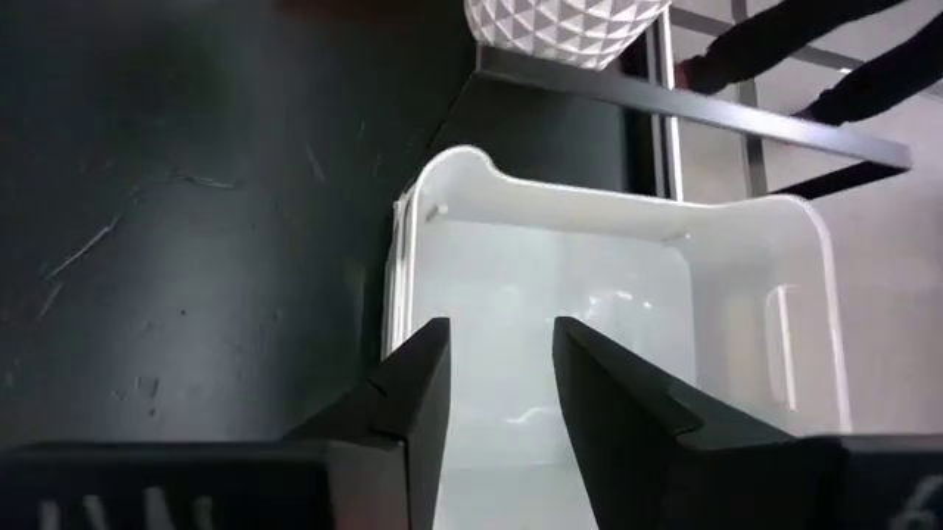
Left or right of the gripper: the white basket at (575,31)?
right
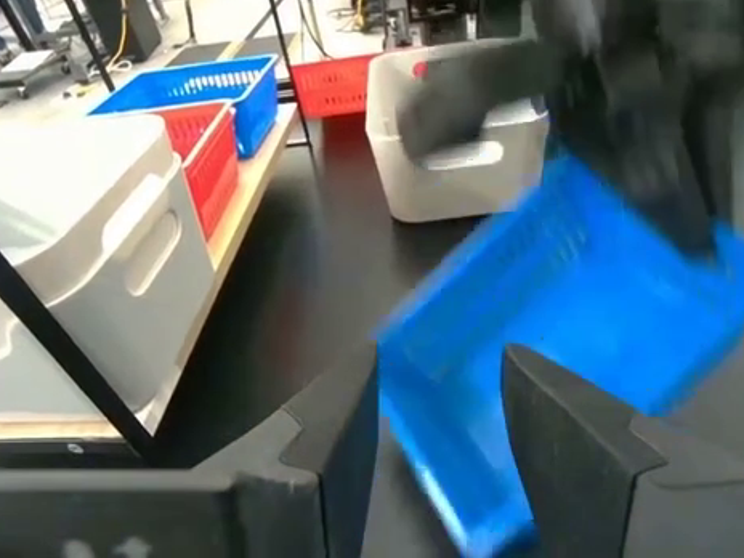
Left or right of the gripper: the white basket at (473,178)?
right
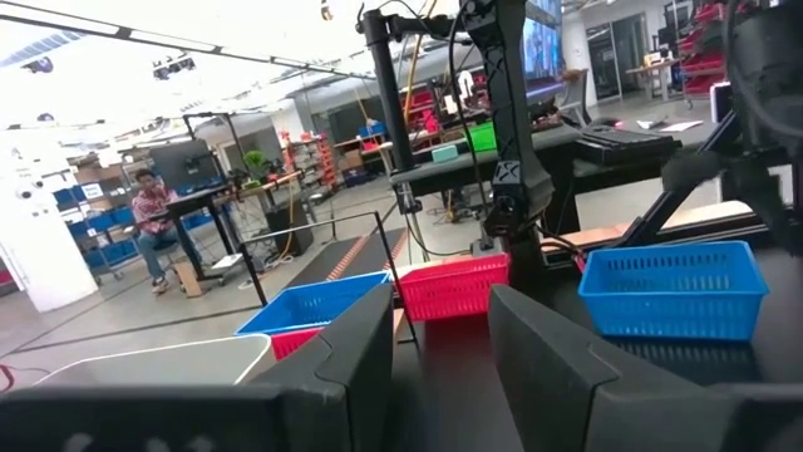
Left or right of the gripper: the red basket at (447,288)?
right
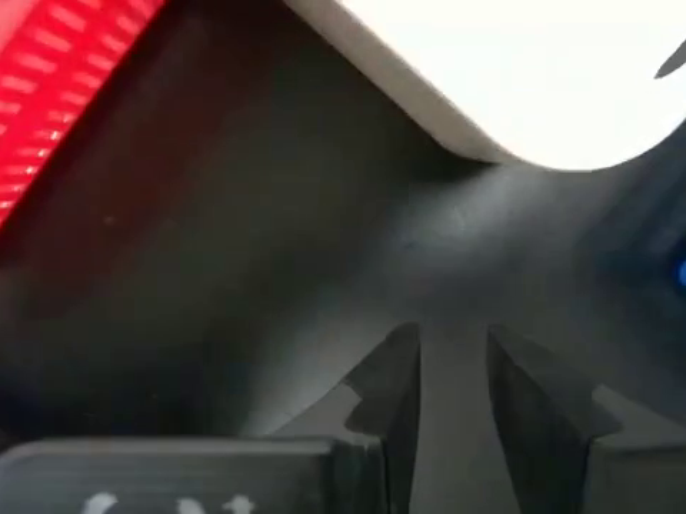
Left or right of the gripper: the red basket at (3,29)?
left
